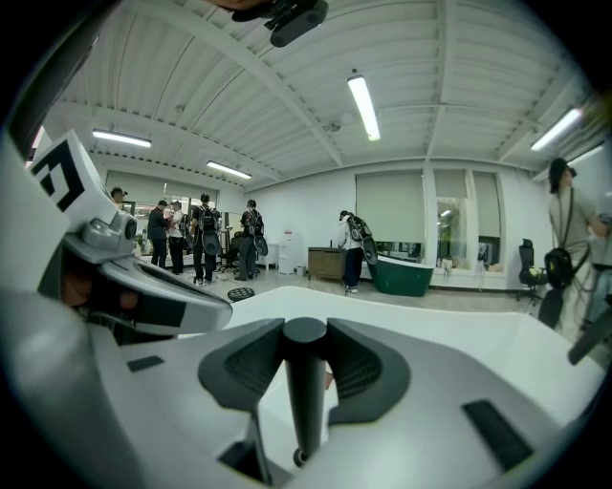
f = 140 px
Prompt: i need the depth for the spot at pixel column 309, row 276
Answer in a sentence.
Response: The estimated depth of the spot at pixel column 309, row 276 from the camera is 3.14 m.

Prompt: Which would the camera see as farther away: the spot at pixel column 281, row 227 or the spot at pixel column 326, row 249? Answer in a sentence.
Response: When the spot at pixel column 281, row 227 and the spot at pixel column 326, row 249 are compared by camera distance, the farther is the spot at pixel column 281, row 227.

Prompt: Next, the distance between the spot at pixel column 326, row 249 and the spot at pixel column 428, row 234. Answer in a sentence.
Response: In the real scene, the spot at pixel column 326, row 249 and the spot at pixel column 428, row 234 are separated by 2.14 m, point to point.

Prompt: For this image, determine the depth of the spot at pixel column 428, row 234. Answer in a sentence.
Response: The spot at pixel column 428, row 234 sits 2.42 m from the camera.

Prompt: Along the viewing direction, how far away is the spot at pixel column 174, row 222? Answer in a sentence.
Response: Measured from the camera, the spot at pixel column 174, row 222 is 2.49 m away.

